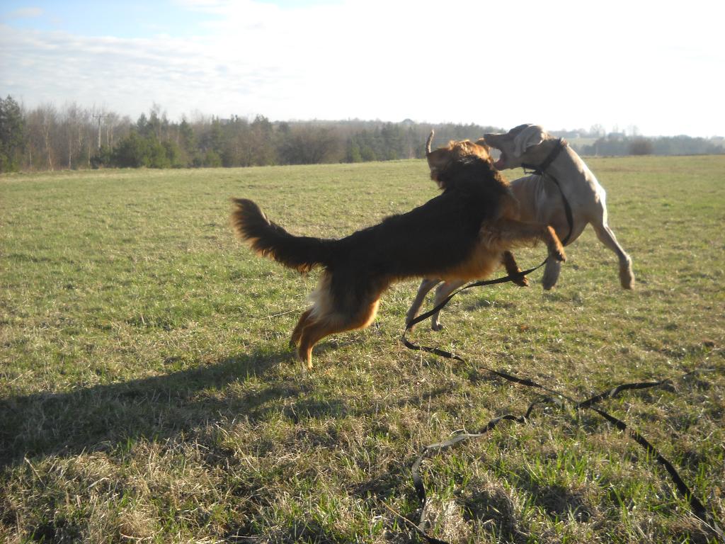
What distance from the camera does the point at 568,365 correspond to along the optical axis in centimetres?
459

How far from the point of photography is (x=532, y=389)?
412cm

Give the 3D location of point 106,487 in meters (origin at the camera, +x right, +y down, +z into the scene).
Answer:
(-1.46, 1.23, 2.88)

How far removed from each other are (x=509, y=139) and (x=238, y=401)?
3.46 m

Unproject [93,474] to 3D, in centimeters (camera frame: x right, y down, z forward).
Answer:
(-156, 117, 293)

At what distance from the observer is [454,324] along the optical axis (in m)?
5.74

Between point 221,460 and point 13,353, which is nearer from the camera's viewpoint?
point 221,460

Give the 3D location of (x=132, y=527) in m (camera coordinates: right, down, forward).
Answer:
(-1.15, 1.28, 2.54)

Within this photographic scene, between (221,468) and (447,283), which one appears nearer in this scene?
(221,468)

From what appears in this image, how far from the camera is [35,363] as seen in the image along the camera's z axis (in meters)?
4.62

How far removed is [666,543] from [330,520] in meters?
1.65

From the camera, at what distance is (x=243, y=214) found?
4.29m

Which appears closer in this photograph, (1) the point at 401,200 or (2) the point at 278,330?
(2) the point at 278,330

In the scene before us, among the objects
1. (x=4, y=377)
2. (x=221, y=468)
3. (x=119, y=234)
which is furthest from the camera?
(x=119, y=234)

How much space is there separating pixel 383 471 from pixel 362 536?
569 mm

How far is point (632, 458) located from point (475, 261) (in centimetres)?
176

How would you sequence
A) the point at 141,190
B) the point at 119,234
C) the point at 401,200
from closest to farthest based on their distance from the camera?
the point at 119,234, the point at 401,200, the point at 141,190

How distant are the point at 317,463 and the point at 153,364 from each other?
2.29 meters

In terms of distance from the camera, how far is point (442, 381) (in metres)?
4.27

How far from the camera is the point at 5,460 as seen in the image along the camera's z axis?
10.4 feet

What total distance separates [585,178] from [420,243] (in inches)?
68.9

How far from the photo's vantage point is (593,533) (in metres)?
2.52

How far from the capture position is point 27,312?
6.05 metres
